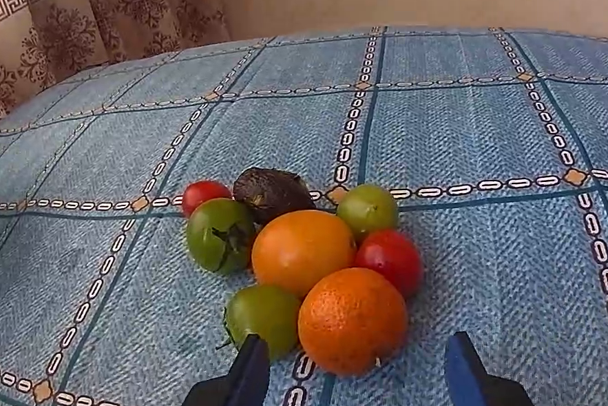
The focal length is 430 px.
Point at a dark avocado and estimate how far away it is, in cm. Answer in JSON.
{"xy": [272, 191], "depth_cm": 18.5}
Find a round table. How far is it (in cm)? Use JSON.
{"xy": [602, 276], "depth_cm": 16.4}
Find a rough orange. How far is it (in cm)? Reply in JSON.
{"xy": [352, 321], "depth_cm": 13.6}
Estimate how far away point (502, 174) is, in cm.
21.7
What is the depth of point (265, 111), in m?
0.300
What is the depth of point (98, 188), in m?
0.259
